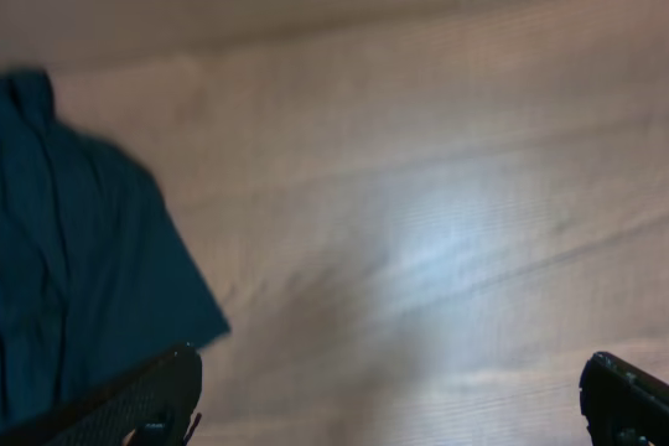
Query: Give the along-axis distance from the fingertip plane to the black garment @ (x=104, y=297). (Unit: mm)
Result: 229 mm.
Query: Please say whether the black garment lies to the right of the robot's hand. True or false?
Result: False.
